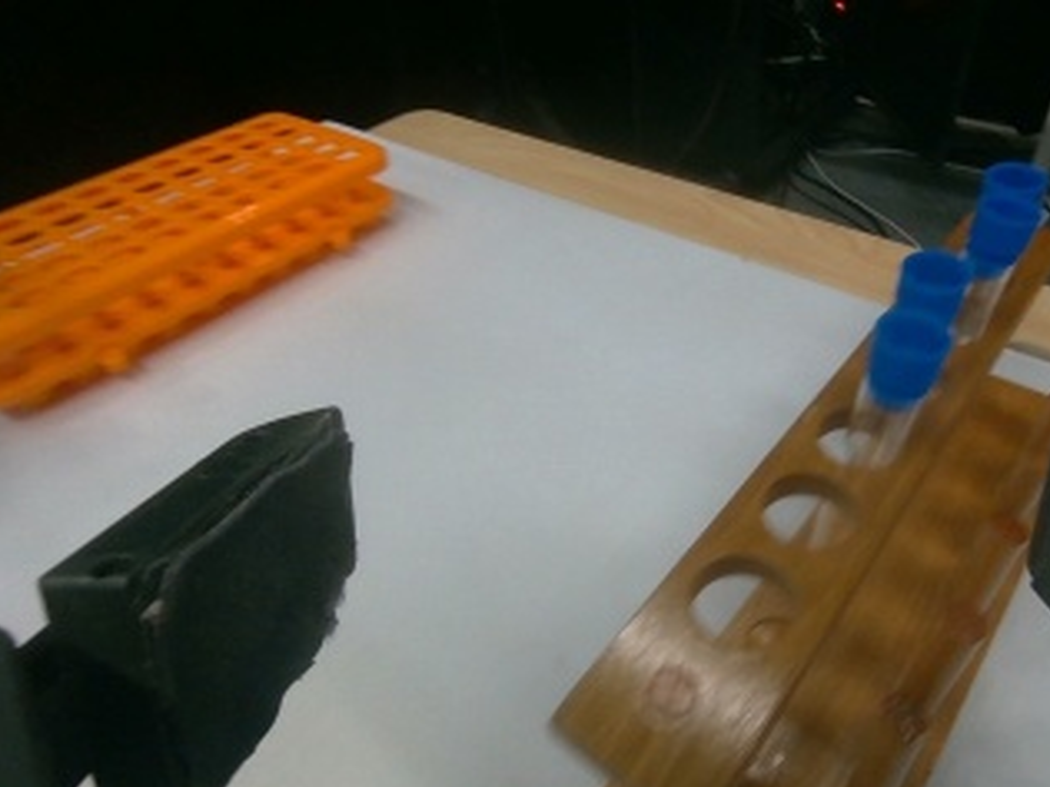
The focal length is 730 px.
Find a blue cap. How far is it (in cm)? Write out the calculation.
Pixel: (908, 333)
Endpoints: (889, 408), (921, 313)
Size in pixels = sqrt((921 - 889)^2 + (408 - 313)^2) = 100 px
Real size ≈ 2.2 cm
Depth = focal length * real size / size in pixels = 730 * 2.2 / 100 = 16.1 cm
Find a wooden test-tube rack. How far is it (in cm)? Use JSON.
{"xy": [795, 669], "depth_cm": 14.3}
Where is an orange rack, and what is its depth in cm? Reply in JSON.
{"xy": [71, 280], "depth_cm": 34.6}
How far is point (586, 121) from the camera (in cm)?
157.0
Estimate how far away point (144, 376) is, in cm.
36.0
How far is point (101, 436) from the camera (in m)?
0.329
